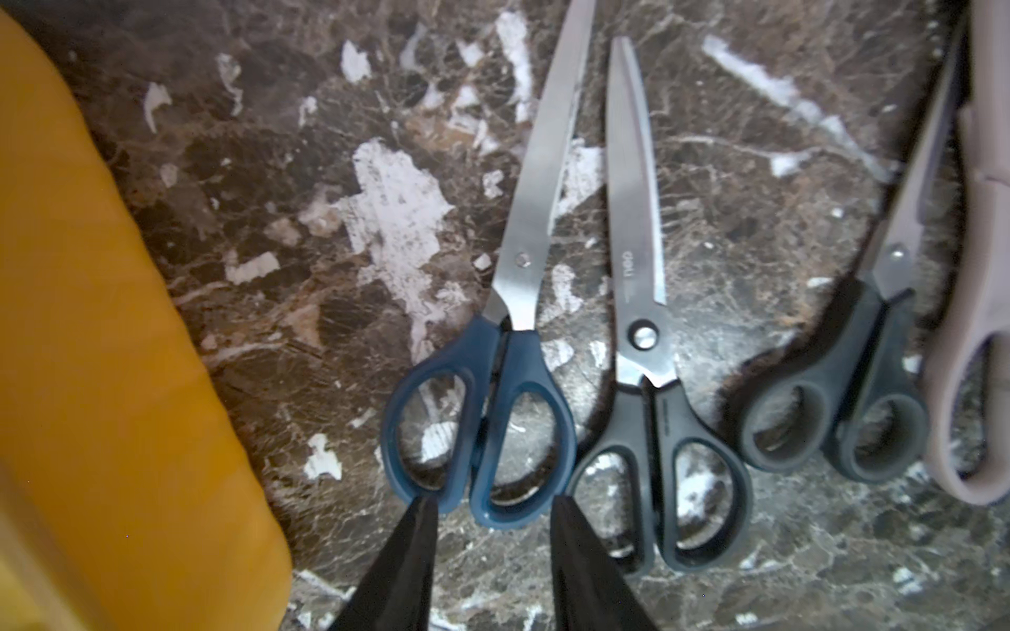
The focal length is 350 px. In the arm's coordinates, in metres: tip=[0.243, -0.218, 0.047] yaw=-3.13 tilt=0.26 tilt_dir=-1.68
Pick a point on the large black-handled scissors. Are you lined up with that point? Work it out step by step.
Large black-handled scissors: pixel (847, 375)
Spot straight below the gripper: (491, 449)
Offset right in the image: about 0.117 m
Offset up in the image: about 0.027 m
Image right, in the arm's axes = (cos(yaw), sin(yaw)) = (cos(-3.13), sin(-3.13)) = (-1.000, -0.012)
Image up, in the arm's axes = (-sin(yaw), cos(yaw)) = (0.012, -1.000)
Move = offset right * image right + offset up * image up = 0.117 * (-1.000, -0.012) + 0.027 * (0.012, -1.000) = (-0.117, -0.028) m
New position = tip + move = (0.243, -0.218) + (-0.117, -0.028) = (0.126, -0.246) m
Distance to move = sqrt((-0.117)^2 + (-0.028)^2) = 0.120 m
Lined up (within 0.02 m)? 0.120 >= 0.02, so no
